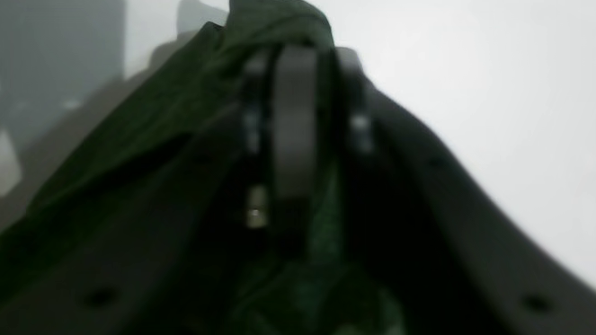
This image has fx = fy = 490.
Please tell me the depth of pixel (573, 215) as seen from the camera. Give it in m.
0.20m.
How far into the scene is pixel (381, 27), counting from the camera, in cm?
18cm.
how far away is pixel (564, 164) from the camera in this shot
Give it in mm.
196mm.
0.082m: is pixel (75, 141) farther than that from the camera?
Yes.
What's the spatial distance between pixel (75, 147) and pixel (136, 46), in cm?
4cm.
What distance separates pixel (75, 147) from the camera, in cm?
18cm.
